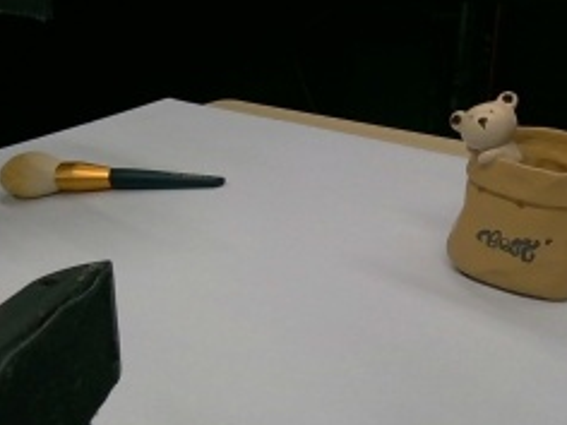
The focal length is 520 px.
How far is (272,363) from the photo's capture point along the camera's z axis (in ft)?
0.838

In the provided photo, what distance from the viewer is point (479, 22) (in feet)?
5.667

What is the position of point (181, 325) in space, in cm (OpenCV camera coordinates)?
(-5.6, 6.3, 28.9)

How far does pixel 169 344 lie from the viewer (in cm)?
27.5

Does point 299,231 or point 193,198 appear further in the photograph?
point 193,198

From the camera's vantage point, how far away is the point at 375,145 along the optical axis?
520 millimetres

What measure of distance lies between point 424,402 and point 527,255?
0.102 metres

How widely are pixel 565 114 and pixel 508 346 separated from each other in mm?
1507

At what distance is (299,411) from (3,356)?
183 mm

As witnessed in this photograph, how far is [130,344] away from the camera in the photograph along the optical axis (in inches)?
10.94

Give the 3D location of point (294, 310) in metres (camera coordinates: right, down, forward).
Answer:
(0.007, 0.056, 0.292)

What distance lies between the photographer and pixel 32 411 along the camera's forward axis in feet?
0.216

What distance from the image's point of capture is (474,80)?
1757mm

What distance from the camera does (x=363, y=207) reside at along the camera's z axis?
40.0 cm

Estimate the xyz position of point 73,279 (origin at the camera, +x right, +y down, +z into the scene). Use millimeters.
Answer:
(-32, 10, 81)

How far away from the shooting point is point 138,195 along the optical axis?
17.82 inches

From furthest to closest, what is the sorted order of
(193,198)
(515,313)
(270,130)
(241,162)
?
1. (270,130)
2. (241,162)
3. (193,198)
4. (515,313)

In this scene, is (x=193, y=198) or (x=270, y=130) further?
(x=270, y=130)

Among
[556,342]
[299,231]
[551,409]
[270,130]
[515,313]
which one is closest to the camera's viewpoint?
[551,409]

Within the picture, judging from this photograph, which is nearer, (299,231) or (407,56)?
(299,231)

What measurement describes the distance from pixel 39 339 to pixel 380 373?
0.660 feet

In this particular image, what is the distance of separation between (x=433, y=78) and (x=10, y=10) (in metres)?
1.438

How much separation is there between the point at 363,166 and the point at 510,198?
0.215 meters
